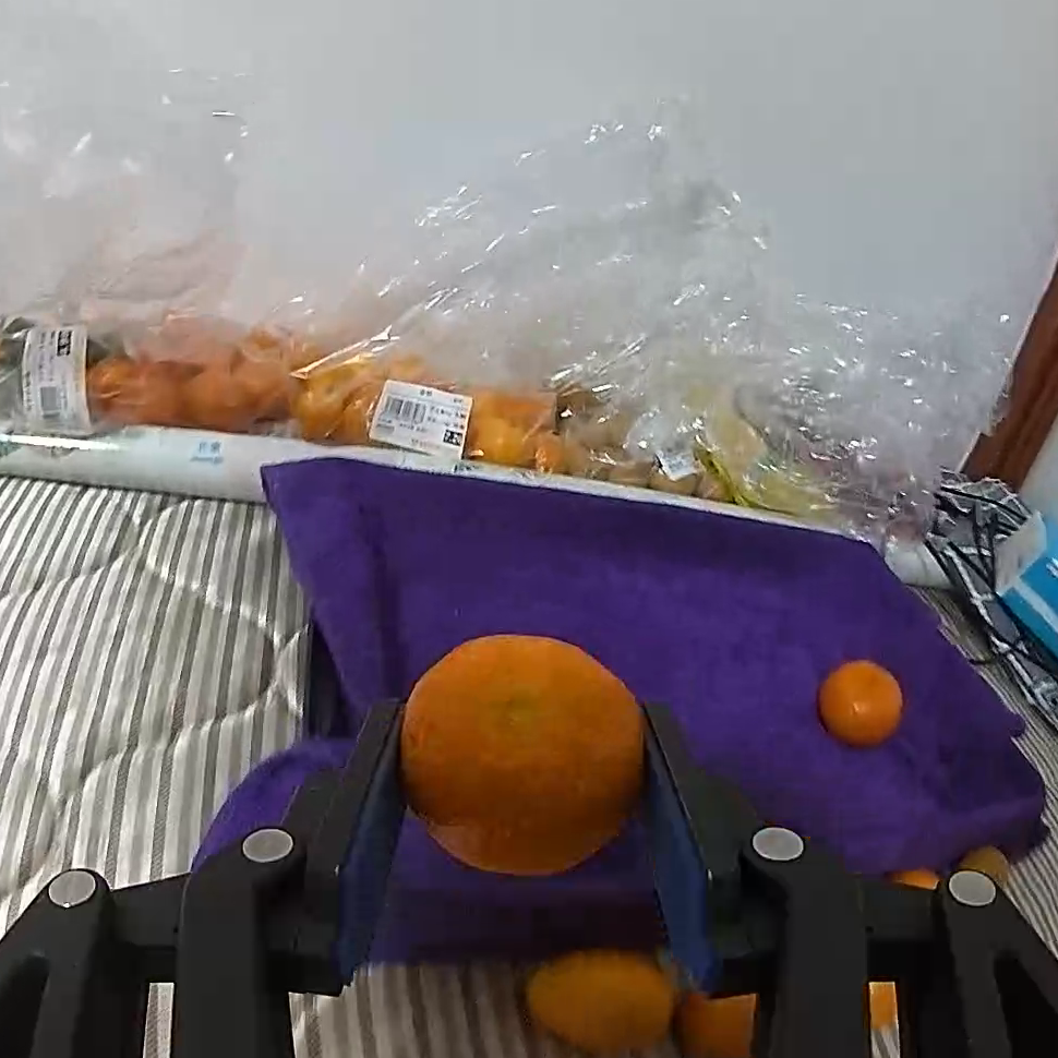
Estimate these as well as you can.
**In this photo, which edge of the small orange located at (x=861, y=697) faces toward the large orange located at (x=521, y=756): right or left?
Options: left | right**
left

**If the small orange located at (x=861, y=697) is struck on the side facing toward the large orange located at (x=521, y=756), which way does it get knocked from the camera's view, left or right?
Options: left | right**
right

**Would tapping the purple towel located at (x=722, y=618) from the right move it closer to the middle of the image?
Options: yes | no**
yes

